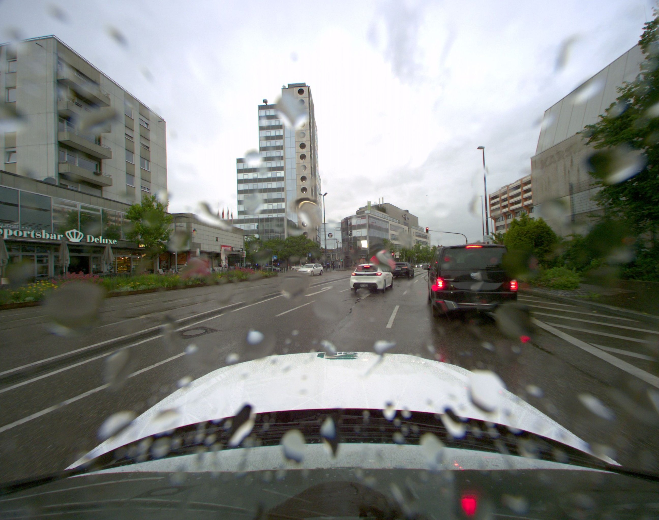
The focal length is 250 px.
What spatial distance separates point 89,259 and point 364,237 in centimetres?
6237

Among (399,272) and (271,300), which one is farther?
(399,272)

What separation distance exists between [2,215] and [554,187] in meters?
41.8

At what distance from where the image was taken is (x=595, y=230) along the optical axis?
1460cm

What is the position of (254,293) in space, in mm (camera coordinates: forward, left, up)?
(12593, 4049, -1777)

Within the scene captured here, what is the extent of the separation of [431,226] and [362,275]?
33.4 m

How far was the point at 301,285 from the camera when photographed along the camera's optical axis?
16.6 m

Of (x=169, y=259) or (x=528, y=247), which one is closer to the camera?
(x=528, y=247)

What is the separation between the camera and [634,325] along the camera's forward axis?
5.55 metres

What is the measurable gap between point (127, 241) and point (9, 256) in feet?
28.6

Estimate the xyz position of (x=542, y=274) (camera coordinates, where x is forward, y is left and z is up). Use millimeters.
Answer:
(10593, -8964, -692)

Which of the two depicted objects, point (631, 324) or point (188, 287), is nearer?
point (631, 324)

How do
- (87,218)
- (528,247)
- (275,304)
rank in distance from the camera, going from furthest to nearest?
(87,218), (528,247), (275,304)

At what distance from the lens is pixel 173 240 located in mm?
30410

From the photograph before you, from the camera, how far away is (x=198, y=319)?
279 inches

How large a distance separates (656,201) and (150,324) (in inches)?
847

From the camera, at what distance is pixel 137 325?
6.38m

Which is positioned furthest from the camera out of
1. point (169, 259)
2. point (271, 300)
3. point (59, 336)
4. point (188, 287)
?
point (169, 259)

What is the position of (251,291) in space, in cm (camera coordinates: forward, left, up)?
(1333, 450, -179)

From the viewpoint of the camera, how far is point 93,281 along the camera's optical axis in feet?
38.0

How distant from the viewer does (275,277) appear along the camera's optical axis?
26.3m

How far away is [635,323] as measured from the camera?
5758 mm

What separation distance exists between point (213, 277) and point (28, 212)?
13.7 meters
